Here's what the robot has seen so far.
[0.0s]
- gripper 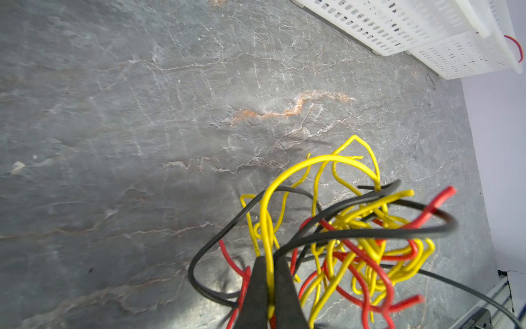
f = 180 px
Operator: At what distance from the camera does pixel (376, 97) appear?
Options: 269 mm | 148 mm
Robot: 269 mm
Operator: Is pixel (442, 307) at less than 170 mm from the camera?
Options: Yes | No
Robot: No
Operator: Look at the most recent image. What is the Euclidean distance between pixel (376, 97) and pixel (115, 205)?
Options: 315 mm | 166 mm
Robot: 315 mm
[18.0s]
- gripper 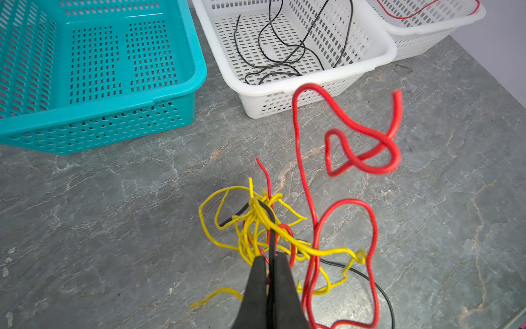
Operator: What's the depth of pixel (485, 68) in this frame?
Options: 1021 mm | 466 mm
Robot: 466 mm
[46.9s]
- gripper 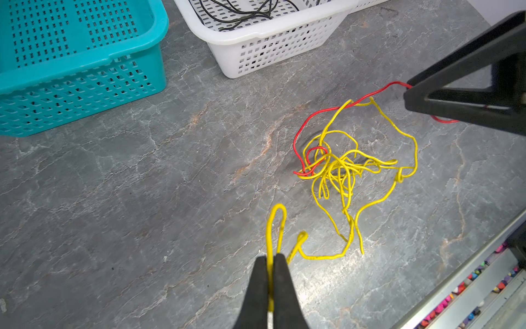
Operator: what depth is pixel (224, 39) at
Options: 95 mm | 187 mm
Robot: 187 mm
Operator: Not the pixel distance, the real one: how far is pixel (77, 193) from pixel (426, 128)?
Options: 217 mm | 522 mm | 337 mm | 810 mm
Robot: 522 mm
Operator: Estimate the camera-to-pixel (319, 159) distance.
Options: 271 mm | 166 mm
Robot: 271 mm
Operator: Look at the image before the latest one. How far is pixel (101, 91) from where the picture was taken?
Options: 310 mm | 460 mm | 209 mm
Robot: 310 mm
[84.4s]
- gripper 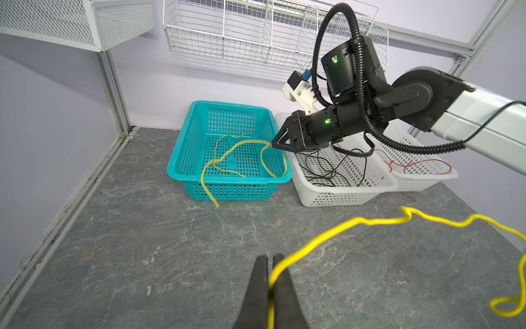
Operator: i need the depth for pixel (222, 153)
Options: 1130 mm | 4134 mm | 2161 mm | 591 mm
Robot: 591 mm
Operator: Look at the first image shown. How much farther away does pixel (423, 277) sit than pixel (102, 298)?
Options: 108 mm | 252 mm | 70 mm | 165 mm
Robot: 165 mm
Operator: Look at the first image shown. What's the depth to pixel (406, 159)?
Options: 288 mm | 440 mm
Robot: 288 mm
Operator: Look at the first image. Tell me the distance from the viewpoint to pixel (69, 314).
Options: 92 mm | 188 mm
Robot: 92 mm
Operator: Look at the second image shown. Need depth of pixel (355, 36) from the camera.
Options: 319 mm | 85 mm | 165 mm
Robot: 319 mm
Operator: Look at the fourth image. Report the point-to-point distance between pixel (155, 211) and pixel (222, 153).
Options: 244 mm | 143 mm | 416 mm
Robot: 244 mm
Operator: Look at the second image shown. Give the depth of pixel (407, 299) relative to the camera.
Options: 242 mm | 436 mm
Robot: 242 mm
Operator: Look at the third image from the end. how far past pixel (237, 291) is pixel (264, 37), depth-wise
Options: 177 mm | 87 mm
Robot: 177 mm
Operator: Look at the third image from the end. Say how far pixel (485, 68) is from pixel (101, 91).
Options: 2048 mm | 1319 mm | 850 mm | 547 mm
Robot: 850 mm
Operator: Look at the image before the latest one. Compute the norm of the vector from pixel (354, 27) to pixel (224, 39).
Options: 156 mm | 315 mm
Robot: 315 mm
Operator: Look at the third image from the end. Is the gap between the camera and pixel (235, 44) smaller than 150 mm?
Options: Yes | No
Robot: No
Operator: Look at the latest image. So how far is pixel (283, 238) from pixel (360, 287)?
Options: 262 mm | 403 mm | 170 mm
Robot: 170 mm
